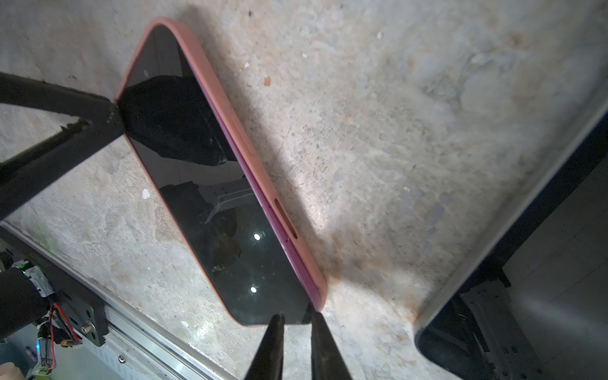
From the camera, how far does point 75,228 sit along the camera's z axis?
0.207 m

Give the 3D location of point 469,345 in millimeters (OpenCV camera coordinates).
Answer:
(76, 56, 91)

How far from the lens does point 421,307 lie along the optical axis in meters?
0.101

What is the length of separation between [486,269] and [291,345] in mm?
118

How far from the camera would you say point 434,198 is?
0.085 meters

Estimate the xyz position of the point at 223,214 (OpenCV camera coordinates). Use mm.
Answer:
(-38, 5, 116)

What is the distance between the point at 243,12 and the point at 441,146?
95 millimetres

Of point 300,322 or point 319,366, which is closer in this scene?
point 319,366

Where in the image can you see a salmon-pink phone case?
(230,108)

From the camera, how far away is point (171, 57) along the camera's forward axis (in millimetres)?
98

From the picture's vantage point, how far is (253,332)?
0.507 ft

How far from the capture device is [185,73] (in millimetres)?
98

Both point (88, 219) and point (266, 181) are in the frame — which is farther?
point (88, 219)

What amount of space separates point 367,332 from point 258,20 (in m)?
0.151

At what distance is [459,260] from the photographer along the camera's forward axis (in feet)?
0.290

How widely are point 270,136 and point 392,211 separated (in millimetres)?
65

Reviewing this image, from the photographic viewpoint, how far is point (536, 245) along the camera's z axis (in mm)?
71

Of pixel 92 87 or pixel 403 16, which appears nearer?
pixel 403 16
